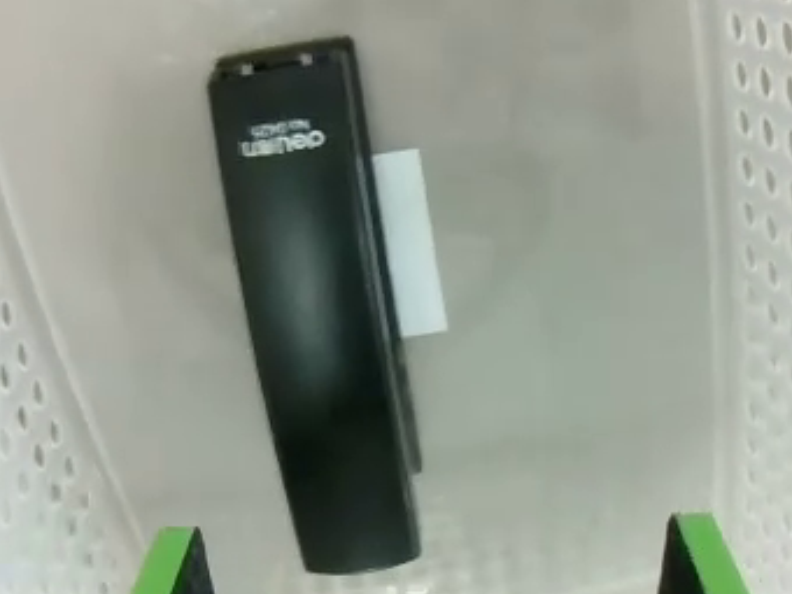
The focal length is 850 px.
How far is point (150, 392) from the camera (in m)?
0.223
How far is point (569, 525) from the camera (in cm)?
25.2
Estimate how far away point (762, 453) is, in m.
0.224
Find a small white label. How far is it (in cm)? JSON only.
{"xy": [401, 168], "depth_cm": 20.4}
